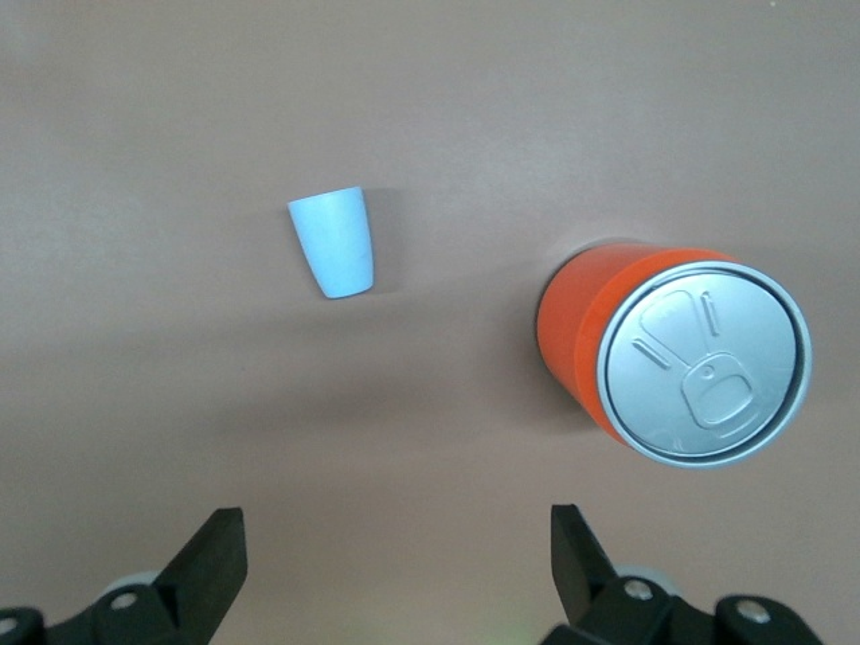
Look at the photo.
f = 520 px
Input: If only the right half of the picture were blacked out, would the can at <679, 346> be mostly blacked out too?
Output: yes
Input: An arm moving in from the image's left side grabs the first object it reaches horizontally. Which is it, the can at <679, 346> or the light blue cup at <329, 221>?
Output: the light blue cup
